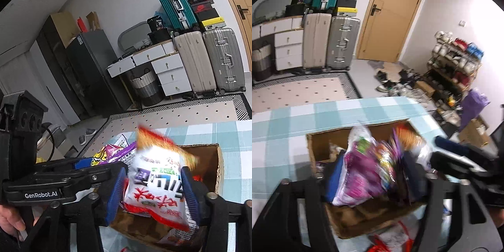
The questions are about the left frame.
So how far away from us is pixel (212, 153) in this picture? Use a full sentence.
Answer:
Looking through the camera, pixel (212, 153) is about 17.2 cm away.
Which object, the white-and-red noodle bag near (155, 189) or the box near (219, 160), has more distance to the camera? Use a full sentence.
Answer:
Out of the white-and-red noodle bag near (155, 189) and the box near (219, 160), the one further from the camera is the box.
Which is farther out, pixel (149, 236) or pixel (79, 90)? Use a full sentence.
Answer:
Of pixel (149, 236) and pixel (79, 90), the one sitting further away is pixel (79, 90).
